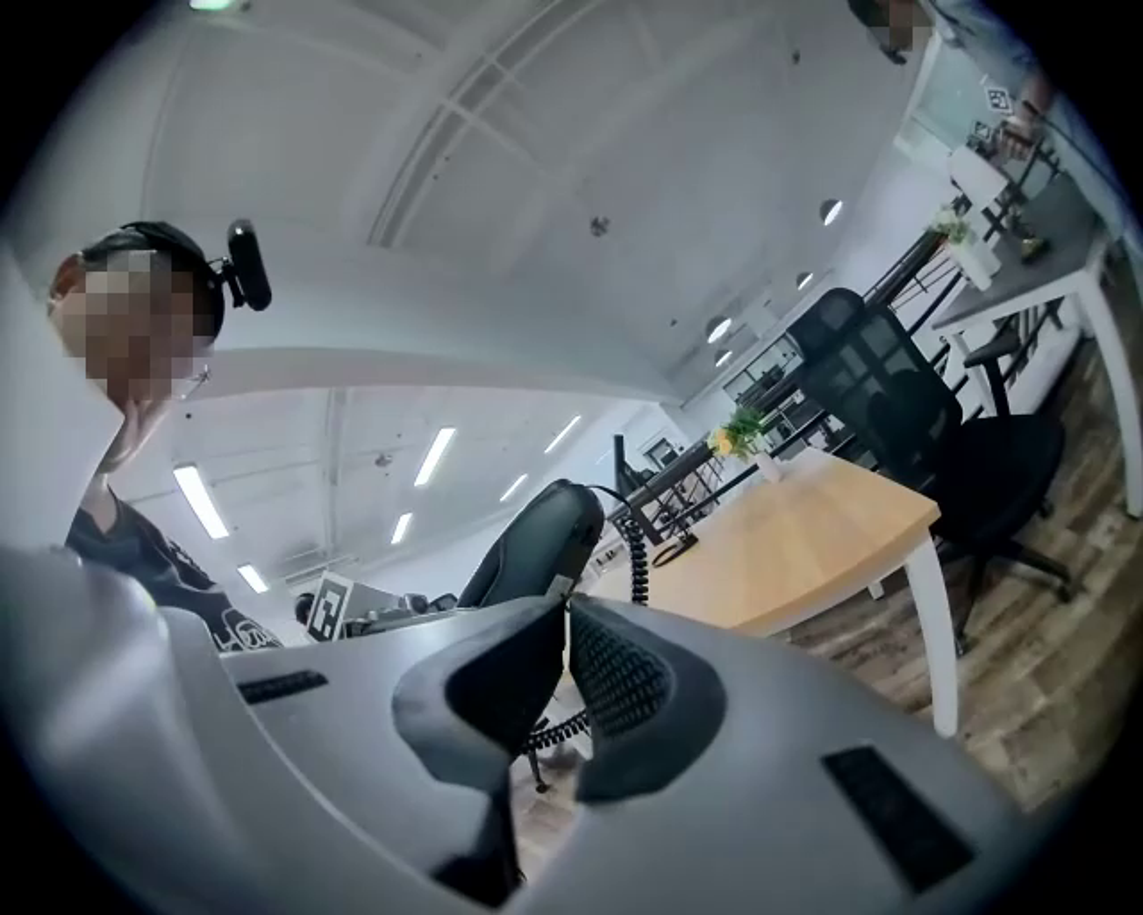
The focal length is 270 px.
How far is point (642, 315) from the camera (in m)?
3.75
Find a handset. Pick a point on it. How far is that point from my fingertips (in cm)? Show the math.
Where the fingertips would meet: pixel (555, 585), depth ≈ 10.7 cm
Handset: pixel (527, 544), depth ≈ 17.1 cm
Forward = object depth - fingertip depth = 17.1 - 10.7 = 6.4 cm
Right of the fingertips ≈ -2.2 cm
Down from the fingertips ≈ 0.3 cm
Total distance = √(forward² + right² + down²) = √(6.4² + (-2.2)² + 0.3²) = 6.8 cm
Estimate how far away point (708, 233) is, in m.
2.87
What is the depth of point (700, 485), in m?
3.45
